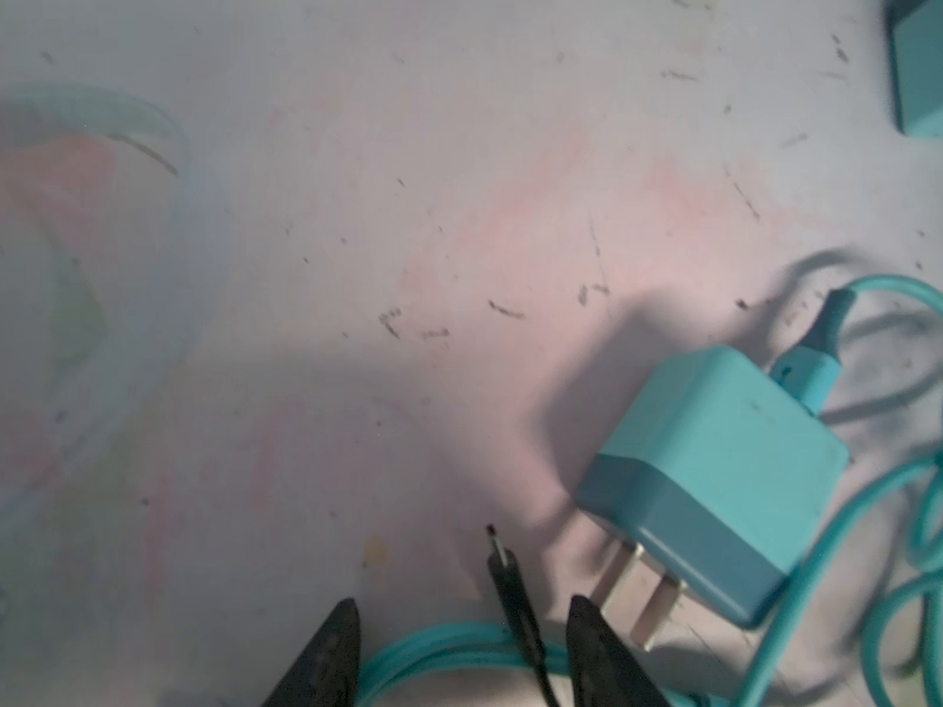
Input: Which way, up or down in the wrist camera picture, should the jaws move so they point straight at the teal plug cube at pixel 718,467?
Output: up
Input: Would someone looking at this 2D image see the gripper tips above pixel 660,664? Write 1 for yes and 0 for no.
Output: 1
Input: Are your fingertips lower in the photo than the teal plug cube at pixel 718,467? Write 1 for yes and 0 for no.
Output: 1
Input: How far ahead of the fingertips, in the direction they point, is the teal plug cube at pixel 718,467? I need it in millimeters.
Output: 8 mm
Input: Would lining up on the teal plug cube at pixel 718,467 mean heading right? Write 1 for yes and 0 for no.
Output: 1
